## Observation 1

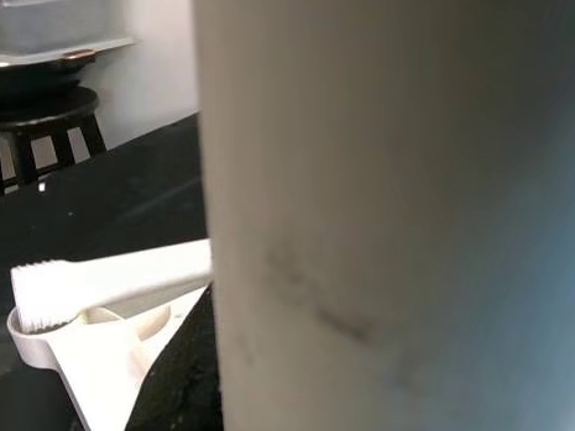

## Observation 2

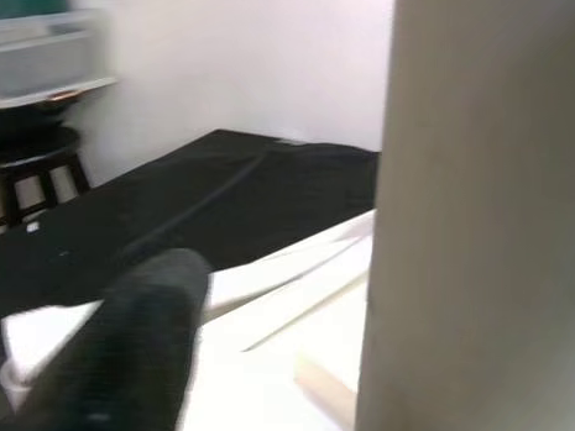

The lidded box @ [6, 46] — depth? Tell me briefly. Estimated at 88.7 centimetres.
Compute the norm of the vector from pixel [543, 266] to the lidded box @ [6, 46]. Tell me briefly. That's roughly 100.8 centimetres.
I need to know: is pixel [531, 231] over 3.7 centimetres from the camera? yes
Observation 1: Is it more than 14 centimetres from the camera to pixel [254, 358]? no
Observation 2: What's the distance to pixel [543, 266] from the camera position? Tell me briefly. Somewhere near 9.0 centimetres.
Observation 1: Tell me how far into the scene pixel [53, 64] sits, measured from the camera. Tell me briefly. The depth is 88.5 centimetres.
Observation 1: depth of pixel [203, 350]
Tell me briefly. About 6.9 centimetres from the camera.
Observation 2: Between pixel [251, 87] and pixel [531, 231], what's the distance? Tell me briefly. About 85.8 centimetres apart.
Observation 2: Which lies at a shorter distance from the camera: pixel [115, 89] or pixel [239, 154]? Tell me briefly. Pixel [239, 154] is nearer the lens.
